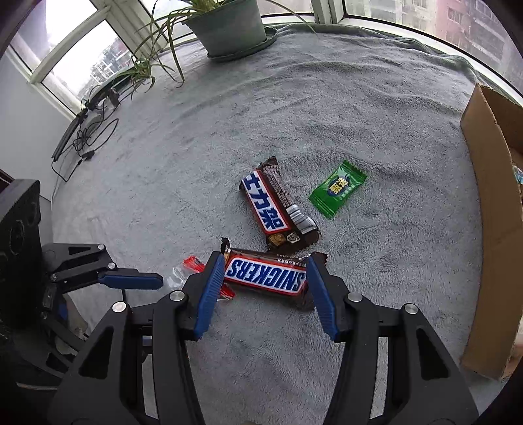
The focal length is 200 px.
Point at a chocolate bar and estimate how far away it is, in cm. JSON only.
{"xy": [291, 230], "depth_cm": 13.9}
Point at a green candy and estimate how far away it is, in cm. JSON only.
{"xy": [331, 194], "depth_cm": 14.8}
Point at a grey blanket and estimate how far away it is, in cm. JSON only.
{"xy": [375, 101], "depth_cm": 17.3}
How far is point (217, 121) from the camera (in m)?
0.231
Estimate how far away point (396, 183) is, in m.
0.137
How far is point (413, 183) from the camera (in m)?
0.132
